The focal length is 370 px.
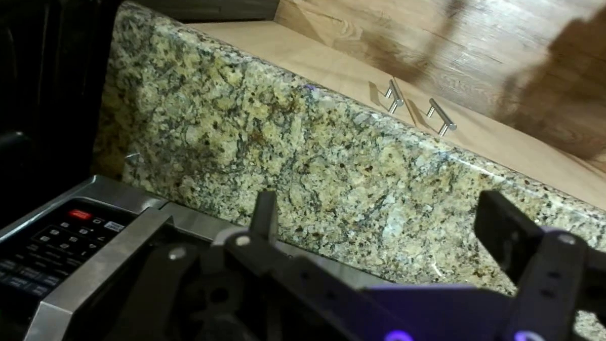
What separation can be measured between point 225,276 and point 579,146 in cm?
147.9

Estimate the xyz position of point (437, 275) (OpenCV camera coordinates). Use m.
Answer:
(0.177, 0.139, 0.486)

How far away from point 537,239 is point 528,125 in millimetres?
1315

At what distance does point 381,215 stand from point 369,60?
886 mm

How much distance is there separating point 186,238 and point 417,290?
0.352 metres

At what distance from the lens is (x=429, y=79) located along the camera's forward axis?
4.027 feet

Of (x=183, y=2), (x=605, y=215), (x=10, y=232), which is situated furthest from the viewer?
(x=183, y=2)

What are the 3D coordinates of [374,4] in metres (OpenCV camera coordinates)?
(0.227, -0.525, 1.170)

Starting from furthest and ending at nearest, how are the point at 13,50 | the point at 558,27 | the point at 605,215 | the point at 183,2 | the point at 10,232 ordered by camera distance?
the point at 558,27, the point at 183,2, the point at 605,215, the point at 13,50, the point at 10,232

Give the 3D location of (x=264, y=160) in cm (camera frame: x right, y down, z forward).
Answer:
(-4.8, -1.3, 46.2)

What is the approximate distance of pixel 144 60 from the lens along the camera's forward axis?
1.433ft

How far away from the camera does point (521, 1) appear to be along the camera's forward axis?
1.099 metres

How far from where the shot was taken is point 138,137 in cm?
47.7

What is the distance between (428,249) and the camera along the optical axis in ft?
1.554

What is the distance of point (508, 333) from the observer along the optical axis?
0.238ft

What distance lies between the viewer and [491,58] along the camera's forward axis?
1.174 meters

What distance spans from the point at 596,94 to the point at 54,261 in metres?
1.458

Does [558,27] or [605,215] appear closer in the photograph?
[605,215]

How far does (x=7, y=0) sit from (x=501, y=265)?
469mm

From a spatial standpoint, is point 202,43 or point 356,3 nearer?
point 202,43

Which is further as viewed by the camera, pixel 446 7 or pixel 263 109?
pixel 446 7

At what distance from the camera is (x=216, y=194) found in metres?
0.491

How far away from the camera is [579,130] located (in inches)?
47.83
